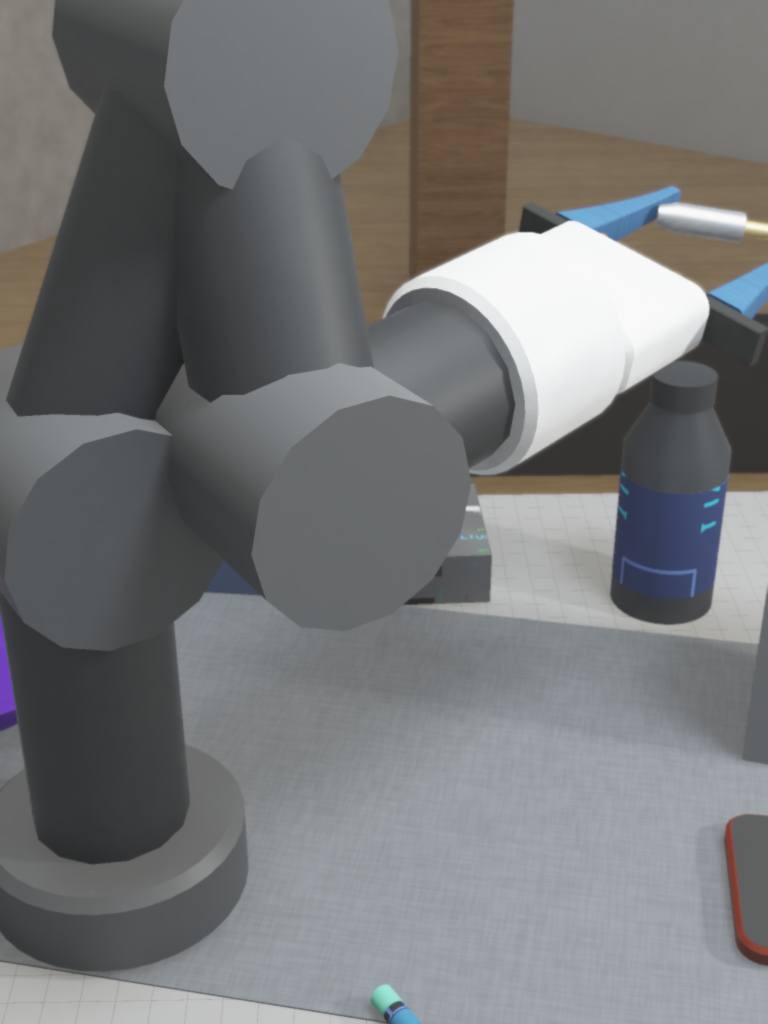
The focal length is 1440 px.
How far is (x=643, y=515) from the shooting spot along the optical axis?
26.65 inches

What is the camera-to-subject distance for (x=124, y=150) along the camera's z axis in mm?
413

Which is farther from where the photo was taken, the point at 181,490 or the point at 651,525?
the point at 651,525

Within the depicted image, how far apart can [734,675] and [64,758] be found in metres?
0.322

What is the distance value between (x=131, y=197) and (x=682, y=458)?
1.077 feet

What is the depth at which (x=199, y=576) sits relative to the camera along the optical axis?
0.457 m

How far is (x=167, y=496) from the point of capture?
43.7 centimetres

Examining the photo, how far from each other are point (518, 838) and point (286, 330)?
0.252 m

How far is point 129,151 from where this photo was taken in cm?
41.2

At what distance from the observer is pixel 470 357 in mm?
453

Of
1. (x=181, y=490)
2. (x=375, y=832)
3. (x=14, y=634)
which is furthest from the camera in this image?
(x=375, y=832)

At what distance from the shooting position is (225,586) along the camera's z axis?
721mm

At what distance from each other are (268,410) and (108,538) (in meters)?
0.068

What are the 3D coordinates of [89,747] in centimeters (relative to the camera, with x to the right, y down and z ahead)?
(-9.8, 7.9, 48.1)

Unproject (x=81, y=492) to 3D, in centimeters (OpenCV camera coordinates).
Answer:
(-8.8, -0.6, 42.0)

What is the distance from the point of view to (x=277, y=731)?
627 millimetres

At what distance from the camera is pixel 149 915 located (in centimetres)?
49.5

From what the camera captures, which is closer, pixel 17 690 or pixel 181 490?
pixel 181 490

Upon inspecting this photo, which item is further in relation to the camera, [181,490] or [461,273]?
[461,273]

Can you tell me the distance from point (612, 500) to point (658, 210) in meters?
0.255

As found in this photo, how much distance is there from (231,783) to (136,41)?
10.88 inches

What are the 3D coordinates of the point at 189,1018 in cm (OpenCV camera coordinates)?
(-6.6, 17.3, 49.1)

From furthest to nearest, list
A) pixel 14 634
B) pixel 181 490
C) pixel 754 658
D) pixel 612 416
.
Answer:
pixel 612 416 → pixel 754 658 → pixel 14 634 → pixel 181 490
